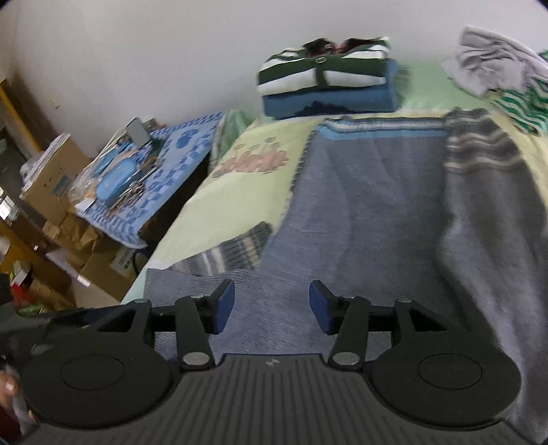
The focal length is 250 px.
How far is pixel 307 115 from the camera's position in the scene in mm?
409

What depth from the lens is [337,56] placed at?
316 mm

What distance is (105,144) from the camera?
114.1 centimetres

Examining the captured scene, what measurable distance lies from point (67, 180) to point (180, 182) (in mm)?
809

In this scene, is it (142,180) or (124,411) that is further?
(142,180)

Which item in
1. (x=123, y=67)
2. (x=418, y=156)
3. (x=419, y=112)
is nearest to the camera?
(x=418, y=156)

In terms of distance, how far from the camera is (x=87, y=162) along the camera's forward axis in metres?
0.936

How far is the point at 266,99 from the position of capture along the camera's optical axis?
41.2cm

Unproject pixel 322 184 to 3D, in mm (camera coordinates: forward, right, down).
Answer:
(278, 55, -41)

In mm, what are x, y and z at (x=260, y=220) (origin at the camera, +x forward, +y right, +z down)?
(285, -14, -1)

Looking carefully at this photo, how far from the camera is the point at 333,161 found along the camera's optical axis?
11.81 inches

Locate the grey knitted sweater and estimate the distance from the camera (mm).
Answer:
(370, 218), 224 mm

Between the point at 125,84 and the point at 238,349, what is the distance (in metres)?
1.014

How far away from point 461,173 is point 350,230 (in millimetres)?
136

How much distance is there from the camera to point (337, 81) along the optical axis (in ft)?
1.081

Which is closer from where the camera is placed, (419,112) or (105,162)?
(419,112)

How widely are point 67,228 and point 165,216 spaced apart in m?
0.824

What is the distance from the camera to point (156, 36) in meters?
0.567

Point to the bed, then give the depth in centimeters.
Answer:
(240,192), 33.8 centimeters
